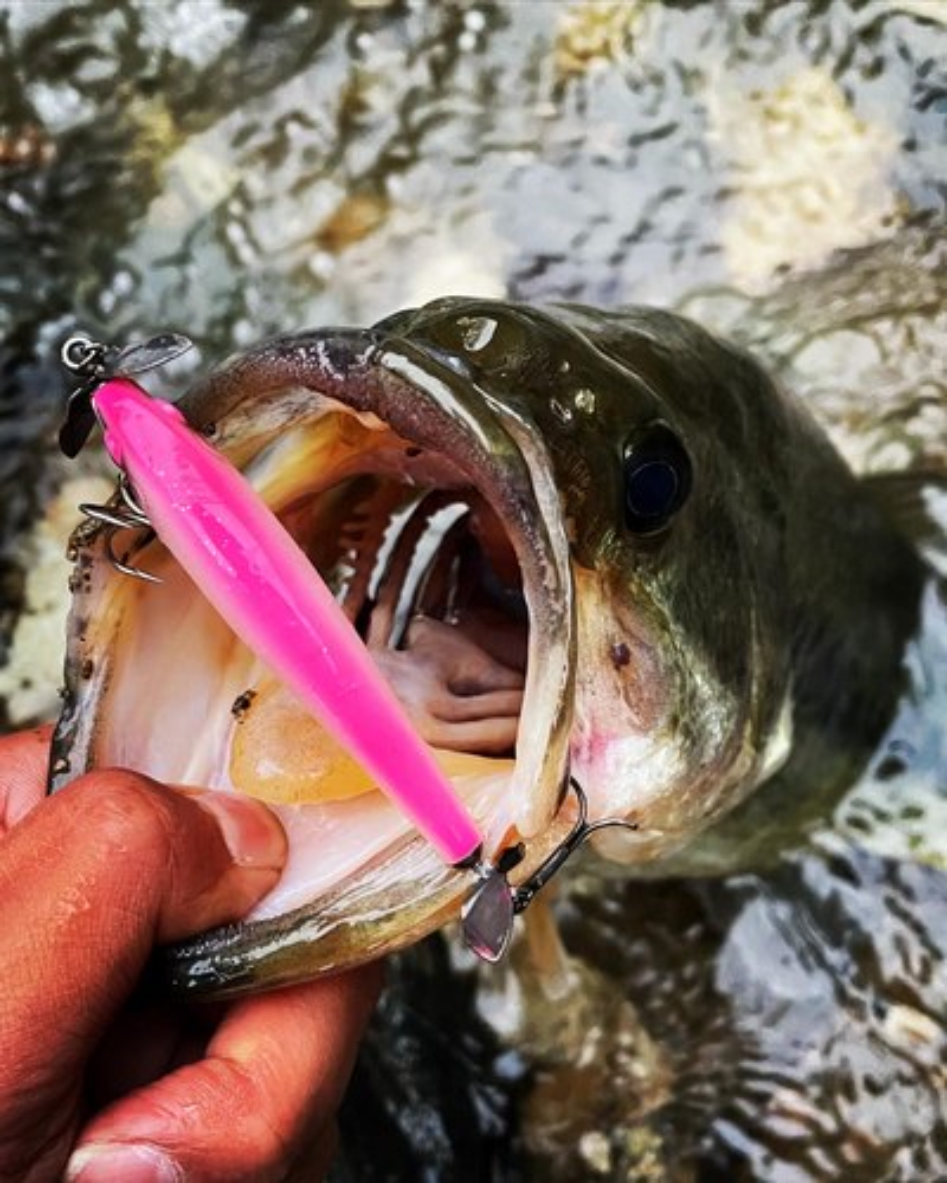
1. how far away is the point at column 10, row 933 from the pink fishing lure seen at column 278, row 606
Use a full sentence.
The distance separating the pink fishing lure seen at column 278, row 606 and the point at column 10, row 933 is roughly 60 mm.
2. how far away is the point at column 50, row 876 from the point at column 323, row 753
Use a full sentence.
The distance separating the point at column 323, row 753 and the point at column 50, row 876 is roughly 50 mm.
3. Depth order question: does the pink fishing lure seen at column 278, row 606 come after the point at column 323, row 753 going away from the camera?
no
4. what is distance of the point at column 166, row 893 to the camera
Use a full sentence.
The image puts the point at column 166, row 893 at a depth of 253 mm.
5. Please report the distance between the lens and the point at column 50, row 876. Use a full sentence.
The point at column 50, row 876 sits 245 mm from the camera.
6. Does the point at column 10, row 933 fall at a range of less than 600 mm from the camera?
yes
